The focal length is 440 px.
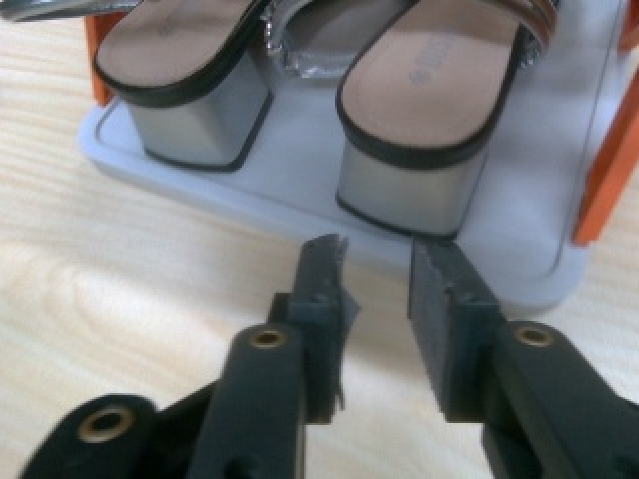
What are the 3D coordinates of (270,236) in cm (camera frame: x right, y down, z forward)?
(-2.1, -0.1, 19.1)

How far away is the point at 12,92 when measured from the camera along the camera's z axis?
0.26 metres

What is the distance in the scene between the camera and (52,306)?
19.3 centimetres

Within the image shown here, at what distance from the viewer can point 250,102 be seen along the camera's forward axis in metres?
0.19

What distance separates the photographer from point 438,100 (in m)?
0.13

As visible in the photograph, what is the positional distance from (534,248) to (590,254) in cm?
2.7

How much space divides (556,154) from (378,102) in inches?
3.59

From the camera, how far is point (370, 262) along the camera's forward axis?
0.17 metres

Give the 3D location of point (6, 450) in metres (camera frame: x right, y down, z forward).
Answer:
(-0.118, 0.080, 0.168)

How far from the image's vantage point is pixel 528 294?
0.492 feet

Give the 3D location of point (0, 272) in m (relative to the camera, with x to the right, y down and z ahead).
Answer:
(-0.147, 0.015, 0.205)

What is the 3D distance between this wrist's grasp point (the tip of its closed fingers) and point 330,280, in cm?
2.9

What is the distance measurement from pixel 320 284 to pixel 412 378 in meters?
0.09

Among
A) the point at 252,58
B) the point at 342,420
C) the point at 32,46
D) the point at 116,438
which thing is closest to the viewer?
the point at 116,438

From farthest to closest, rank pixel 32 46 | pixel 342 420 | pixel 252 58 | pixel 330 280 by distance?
pixel 32 46, pixel 252 58, pixel 342 420, pixel 330 280

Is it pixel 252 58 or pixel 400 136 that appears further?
pixel 252 58

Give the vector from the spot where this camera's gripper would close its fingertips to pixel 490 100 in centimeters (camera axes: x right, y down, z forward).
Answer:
(3.7, -4.8, 1.5)

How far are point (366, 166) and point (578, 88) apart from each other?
0.11m

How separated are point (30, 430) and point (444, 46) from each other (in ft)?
0.68

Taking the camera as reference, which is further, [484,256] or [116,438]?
[484,256]

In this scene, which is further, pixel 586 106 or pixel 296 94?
pixel 296 94

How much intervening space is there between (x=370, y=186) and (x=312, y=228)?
3.5 cm

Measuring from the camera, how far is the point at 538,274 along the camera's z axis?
15.3 cm

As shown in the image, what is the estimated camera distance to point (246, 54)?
0.602 feet

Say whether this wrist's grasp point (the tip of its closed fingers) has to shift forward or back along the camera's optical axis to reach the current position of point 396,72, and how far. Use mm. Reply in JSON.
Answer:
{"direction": "forward", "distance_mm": 24}

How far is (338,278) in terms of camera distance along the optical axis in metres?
0.09

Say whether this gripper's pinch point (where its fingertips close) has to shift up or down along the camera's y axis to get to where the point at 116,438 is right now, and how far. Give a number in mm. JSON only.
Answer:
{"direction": "down", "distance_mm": 18}
